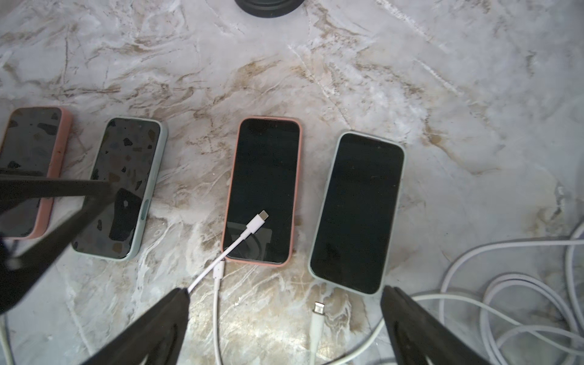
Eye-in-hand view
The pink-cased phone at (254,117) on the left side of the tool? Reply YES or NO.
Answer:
YES
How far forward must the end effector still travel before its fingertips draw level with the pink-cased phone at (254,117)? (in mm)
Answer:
I'd say 179 mm.
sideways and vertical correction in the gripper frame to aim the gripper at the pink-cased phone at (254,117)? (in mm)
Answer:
Go 40 mm to the left and 44 mm up.
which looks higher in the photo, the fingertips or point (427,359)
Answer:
The fingertips are higher in the photo.
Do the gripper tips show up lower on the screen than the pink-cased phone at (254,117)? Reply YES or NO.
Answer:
YES.
